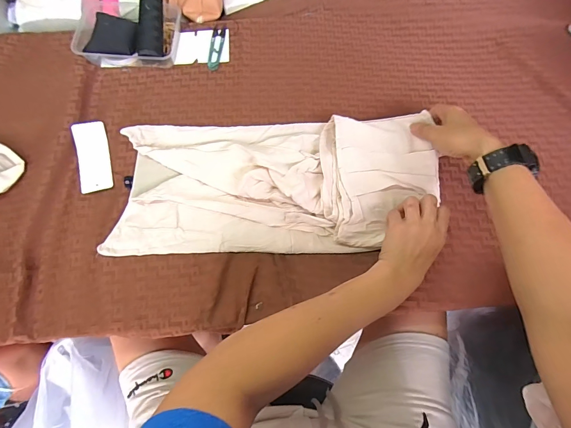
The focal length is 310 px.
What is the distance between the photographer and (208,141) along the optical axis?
49.1cm

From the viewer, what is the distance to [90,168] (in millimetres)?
485

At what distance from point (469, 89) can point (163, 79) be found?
1.771ft

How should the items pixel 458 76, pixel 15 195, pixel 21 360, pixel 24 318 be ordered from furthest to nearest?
pixel 21 360 > pixel 458 76 > pixel 15 195 > pixel 24 318

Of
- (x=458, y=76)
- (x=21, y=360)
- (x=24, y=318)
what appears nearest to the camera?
(x=24, y=318)

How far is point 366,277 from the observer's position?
35.5 centimetres

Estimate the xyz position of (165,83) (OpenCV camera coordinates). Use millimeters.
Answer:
(-213, -232, 544)

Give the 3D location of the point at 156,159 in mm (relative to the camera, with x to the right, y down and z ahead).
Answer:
(-202, -85, 483)

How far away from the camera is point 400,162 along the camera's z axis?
46.2 centimetres

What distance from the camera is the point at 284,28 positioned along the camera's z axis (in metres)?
0.576

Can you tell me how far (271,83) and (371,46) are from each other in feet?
0.654

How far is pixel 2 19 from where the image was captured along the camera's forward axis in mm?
665

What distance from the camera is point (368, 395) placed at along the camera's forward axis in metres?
0.478

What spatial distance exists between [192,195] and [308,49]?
346mm

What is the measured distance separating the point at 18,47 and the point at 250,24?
0.423 meters

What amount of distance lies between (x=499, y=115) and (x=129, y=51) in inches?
25.01

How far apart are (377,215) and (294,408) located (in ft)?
1.032

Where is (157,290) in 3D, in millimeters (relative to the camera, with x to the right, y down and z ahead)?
(-182, 109, 437)

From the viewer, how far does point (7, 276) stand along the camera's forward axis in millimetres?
420

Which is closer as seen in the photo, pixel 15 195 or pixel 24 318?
pixel 24 318

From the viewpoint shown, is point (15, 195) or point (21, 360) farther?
point (21, 360)

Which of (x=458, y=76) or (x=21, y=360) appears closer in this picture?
(x=458, y=76)

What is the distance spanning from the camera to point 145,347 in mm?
535
